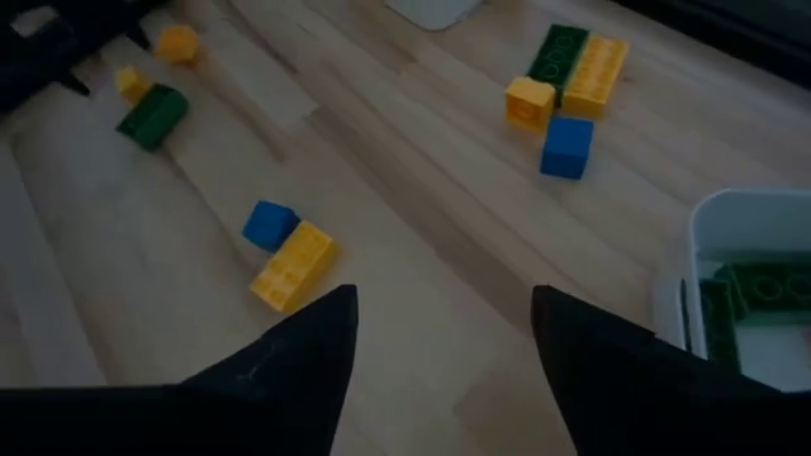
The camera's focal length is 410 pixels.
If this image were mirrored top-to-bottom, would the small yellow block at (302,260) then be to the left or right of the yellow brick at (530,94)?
left
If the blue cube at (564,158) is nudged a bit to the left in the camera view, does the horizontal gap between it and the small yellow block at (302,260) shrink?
yes
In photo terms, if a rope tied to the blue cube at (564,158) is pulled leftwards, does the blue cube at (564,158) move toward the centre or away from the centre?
toward the centre
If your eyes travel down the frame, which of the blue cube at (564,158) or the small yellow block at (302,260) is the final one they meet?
the small yellow block
